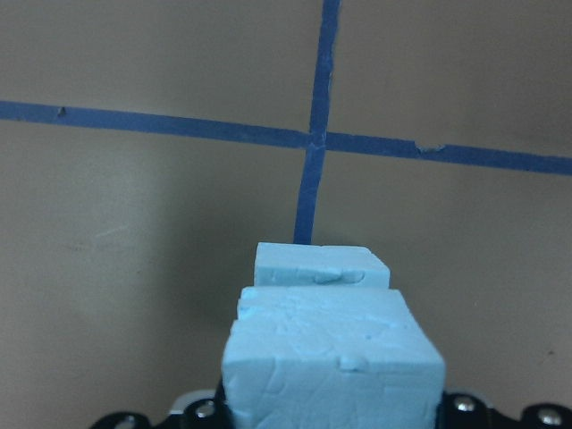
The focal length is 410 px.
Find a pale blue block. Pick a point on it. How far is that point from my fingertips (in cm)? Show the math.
Where the fingertips would meet: at (320, 364), depth ~ 16.0 cm
Pale blue block: at (281, 264), depth ~ 17.8 cm
Ahead = object depth - fingertip depth = 17.8 - 16.0 = 1.8 cm
Right of the fingertips ~ -1.6 cm
Down from the fingertips ~ -3.7 cm
Straight-line distance = sqrt(ahead**2 + right**2 + down**2) = sqrt(1.8**2 + (-1.6)**2 + (-3.7)**2) = 4.4 cm
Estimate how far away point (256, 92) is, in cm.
22.4
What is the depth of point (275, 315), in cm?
13.6
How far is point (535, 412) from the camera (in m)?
0.104
